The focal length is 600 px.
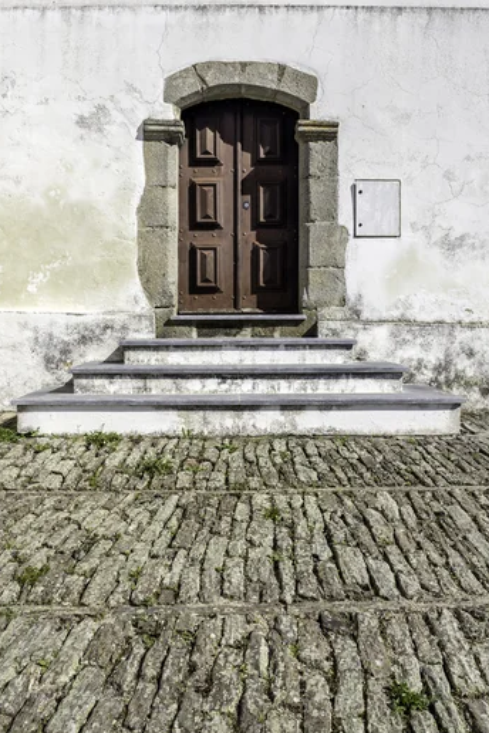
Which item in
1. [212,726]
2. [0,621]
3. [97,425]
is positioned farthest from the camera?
[97,425]

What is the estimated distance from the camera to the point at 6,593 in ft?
7.91

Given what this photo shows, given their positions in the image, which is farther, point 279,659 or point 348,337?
point 348,337

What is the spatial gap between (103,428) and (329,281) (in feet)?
8.81

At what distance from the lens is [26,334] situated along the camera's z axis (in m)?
5.77

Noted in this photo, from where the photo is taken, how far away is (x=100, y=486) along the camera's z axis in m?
3.60

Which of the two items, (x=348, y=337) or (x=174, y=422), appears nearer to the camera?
(x=174, y=422)

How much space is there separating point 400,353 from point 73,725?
480 cm

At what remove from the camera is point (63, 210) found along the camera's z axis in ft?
19.2

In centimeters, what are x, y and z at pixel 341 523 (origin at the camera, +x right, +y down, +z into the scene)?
(49, 79, 303)

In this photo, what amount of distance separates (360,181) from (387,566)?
13.9 ft

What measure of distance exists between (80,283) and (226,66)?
2530 mm

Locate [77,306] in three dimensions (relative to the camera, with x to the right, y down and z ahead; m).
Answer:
(-1.64, -0.59, 5.87)

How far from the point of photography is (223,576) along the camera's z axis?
2.54 metres

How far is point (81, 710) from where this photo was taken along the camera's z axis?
5.79ft

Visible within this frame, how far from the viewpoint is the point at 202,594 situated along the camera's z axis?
7.86ft

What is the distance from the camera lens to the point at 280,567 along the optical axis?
260 centimetres

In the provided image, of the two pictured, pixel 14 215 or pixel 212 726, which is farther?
pixel 14 215

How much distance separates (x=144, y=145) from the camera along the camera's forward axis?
19.1 feet

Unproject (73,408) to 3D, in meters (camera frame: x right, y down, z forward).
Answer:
(-1.30, 0.32, 4.53)

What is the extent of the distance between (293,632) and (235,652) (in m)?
0.24

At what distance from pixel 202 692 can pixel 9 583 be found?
1.06m

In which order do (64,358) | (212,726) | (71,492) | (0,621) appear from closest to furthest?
(212,726)
(0,621)
(71,492)
(64,358)
